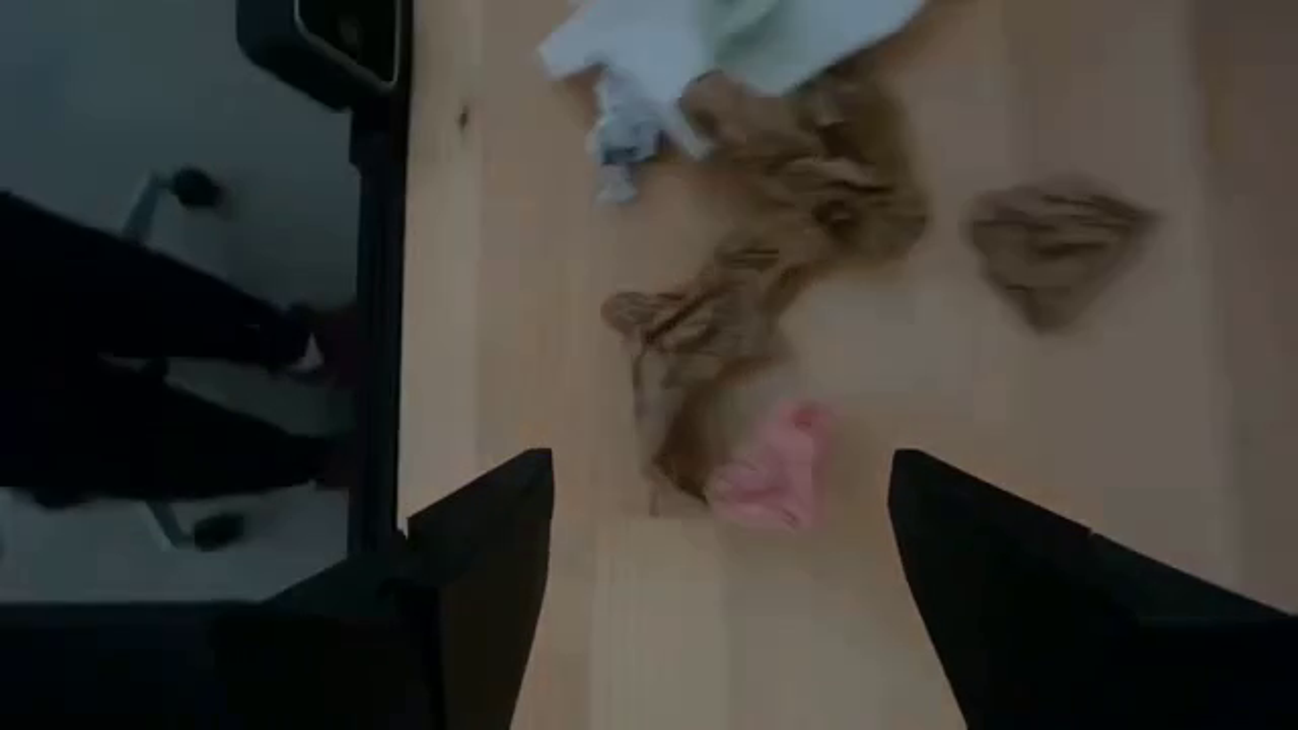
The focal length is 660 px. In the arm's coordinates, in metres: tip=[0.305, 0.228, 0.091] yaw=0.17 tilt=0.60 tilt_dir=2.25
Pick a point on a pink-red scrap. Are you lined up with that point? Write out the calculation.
Pink-red scrap: at (777, 471)
Where the gripper would land, going straight down: (784, 477)
Offset right in the image ≈ -0.002 m
Offset up in the image ≈ 0.001 m
Image right, in the arm's axes = (cos(yaw), sin(yaw)) = (cos(0.17), sin(0.17)) = (0.986, 0.169)
Image up, in the arm's axes = (-sin(yaw), cos(yaw)) = (-0.169, 0.986)
Move = offset right × image right + offset up × image up = -0.002 × (0.986, 0.169) + 0.001 × (-0.169, 0.986) = (-0.002, 0.001) m
Goal = tip + move = (0.305, 0.228) + (-0.002, 0.001) = (0.303, 0.229) m
Length of the move = √((-0.002)² + 0.001²) = 0.002 m
Lined up (within 0.02 m)? 0.002 < 0.02, so yes
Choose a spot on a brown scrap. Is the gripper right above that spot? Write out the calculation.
Brown scrap: at (698, 347)
Where the gripper would land, going straight down: (784, 477)
Offset right in the image ≈ -0.026 m
Offset up in the image ≈ 0.039 m
Image right, in the arm's axes = (cos(yaw), sin(yaw)) = (cos(0.17), sin(0.17)) = (0.986, 0.169)
Image up, in the arm's axes = (-sin(yaw), cos(yaw)) = (-0.169, 0.986)
Move = offset right × image right + offset up × image up = -0.026 × (0.986, 0.169) + 0.039 × (-0.169, 0.986) = (-0.032, 0.034) m
Goal = tip + move = (0.305, 0.228) + (-0.032, 0.034) = (0.273, 0.262) m
Length of the move = √((-0.032)² + 0.034²) = 0.047 m
Lined up (within 0.02 m)? 0.047 ≥ 0.02, so no
